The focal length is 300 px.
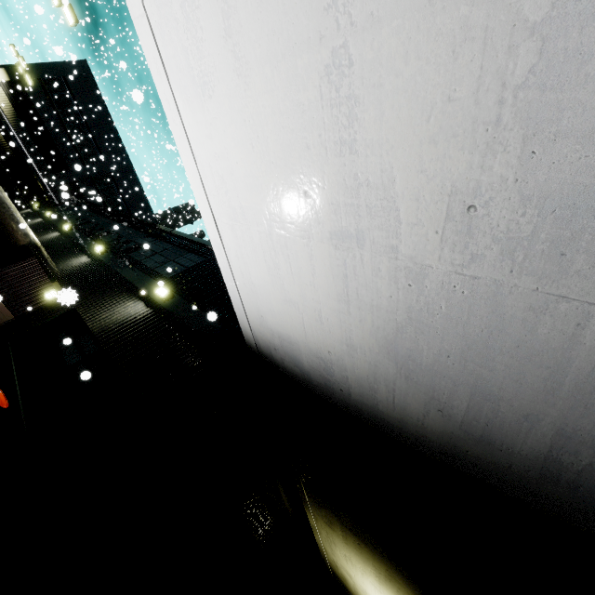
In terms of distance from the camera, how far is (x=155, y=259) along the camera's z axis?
1028 cm

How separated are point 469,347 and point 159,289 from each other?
744 cm

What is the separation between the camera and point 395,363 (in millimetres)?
2262

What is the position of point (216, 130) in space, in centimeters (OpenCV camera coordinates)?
(-65, -134, 238)

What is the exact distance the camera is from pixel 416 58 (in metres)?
1.22

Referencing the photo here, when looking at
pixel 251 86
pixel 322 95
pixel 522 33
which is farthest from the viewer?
pixel 251 86

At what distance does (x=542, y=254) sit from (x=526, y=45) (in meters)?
0.76

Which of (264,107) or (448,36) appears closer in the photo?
(448,36)

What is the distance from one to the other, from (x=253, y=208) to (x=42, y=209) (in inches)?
1083

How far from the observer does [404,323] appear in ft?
6.55

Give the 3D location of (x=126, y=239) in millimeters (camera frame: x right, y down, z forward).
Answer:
(-7356, -2505, 12828)

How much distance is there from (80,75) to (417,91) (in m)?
37.9

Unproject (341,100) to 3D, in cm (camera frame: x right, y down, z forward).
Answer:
(23, -101, 153)

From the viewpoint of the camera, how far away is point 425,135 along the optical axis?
1.34 meters

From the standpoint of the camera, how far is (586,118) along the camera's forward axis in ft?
3.21

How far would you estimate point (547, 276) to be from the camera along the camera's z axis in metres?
1.28

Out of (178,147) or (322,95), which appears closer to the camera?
(322,95)

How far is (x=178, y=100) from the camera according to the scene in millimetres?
2545

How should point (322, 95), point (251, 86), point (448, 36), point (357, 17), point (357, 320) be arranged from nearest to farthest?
1. point (448, 36)
2. point (357, 17)
3. point (322, 95)
4. point (251, 86)
5. point (357, 320)

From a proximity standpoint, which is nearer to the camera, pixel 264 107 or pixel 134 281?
pixel 264 107

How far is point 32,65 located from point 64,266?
26.3m

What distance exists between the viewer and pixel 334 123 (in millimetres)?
1624

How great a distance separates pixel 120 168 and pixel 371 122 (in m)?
37.1
